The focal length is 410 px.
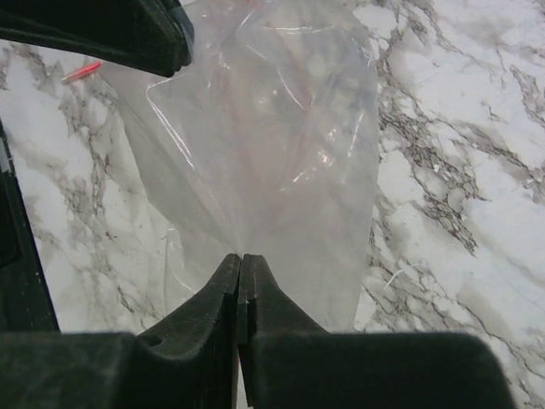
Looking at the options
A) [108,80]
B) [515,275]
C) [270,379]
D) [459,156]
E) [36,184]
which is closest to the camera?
[270,379]

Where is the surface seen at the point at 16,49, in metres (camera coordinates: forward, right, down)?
(0.518, -0.335, -0.203)

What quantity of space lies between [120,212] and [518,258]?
0.39m

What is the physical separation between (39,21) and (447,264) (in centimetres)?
35.5

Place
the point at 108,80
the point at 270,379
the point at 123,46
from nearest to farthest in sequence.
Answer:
the point at 270,379
the point at 123,46
the point at 108,80

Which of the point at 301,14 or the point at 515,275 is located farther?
the point at 301,14

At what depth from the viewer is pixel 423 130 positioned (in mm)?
422

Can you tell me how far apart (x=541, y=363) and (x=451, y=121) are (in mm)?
237

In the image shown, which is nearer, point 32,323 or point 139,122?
point 32,323

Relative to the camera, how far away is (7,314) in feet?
1.26

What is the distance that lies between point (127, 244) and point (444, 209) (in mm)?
312

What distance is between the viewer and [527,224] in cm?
37.6

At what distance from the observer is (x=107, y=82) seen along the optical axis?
48.1 cm

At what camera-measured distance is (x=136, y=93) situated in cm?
46.0

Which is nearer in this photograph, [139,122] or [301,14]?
[139,122]

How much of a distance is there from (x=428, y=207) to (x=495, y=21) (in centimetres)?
24.6

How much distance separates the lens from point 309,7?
0.50 metres

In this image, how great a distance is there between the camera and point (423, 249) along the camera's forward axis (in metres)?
0.38

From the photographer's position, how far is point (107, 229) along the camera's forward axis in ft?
1.35

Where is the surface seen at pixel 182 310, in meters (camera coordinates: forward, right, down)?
(0.091, -0.020, 0.024)

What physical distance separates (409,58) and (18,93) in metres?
0.47

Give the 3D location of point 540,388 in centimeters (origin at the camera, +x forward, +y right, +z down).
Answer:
(32.5, 21.6, 14.8)

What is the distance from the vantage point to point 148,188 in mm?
424
